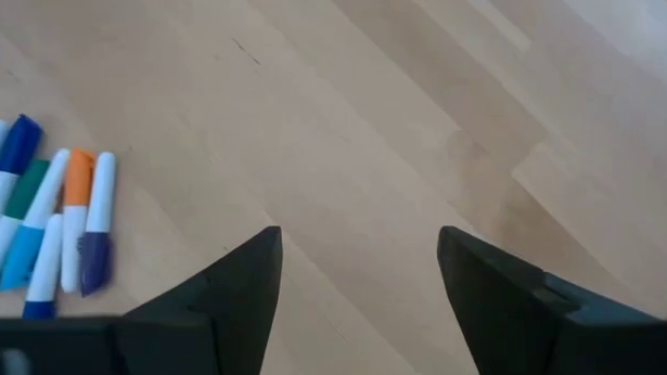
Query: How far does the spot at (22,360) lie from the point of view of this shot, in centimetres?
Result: 3.4
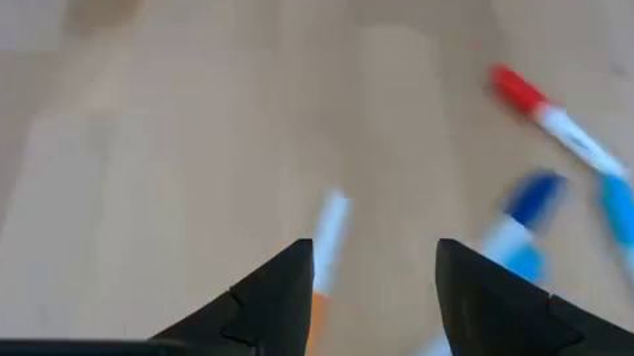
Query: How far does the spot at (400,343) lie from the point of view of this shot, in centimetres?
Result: 18.9
